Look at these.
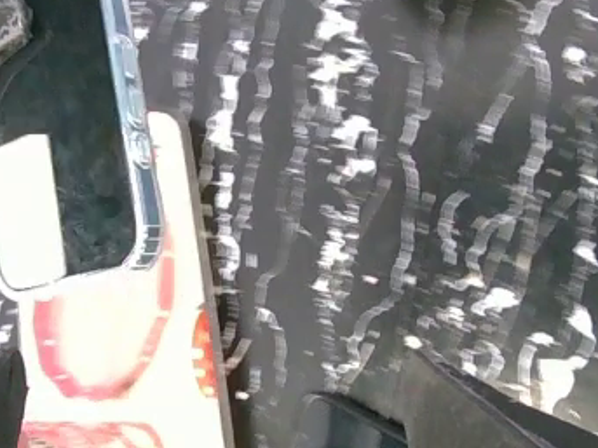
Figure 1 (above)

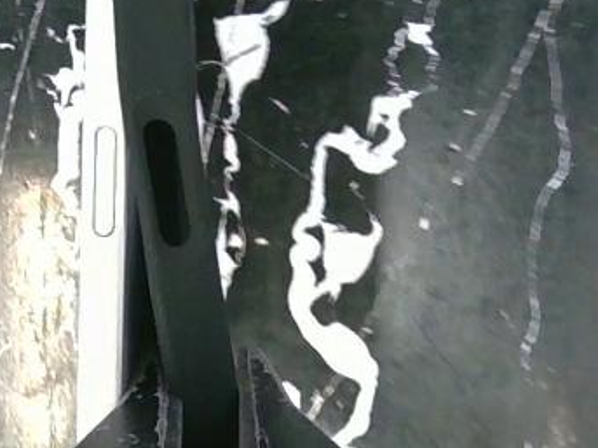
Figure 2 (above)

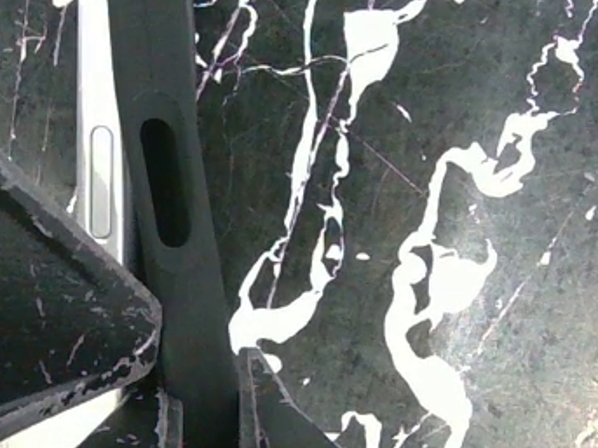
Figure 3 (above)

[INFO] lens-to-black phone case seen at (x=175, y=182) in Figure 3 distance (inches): 4.1
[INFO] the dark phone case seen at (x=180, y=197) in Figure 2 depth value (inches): 4.1
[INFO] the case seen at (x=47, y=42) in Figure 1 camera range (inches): 8.4
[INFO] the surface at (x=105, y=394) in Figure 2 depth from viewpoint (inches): 4.2
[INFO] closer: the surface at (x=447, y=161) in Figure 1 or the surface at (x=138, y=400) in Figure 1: surface at (x=447, y=161) in Figure 1
